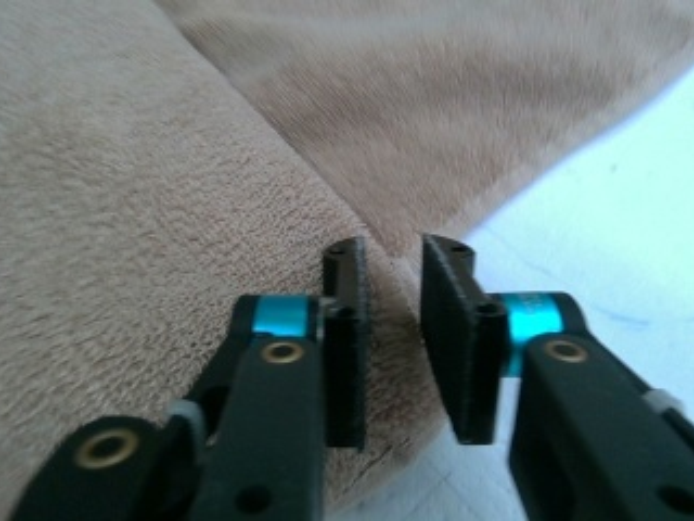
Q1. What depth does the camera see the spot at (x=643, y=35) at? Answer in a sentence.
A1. I'd say 16.1 cm.

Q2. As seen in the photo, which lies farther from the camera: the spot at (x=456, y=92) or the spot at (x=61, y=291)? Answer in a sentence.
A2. The spot at (x=456, y=92) is more distant.

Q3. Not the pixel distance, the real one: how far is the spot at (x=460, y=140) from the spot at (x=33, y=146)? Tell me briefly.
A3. Approximately 13.8 cm.

